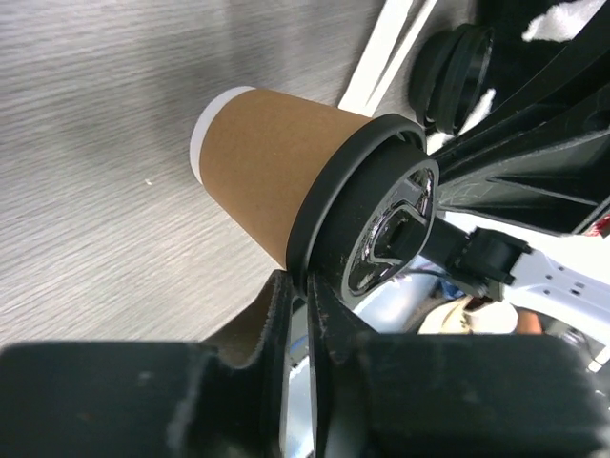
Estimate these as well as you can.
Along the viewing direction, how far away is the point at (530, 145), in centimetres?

15.9

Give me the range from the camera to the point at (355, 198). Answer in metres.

0.135

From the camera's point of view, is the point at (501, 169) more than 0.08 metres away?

Yes

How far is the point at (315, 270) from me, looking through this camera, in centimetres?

14.1

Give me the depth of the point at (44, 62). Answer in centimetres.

12.5

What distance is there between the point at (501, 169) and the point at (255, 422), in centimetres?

15.8

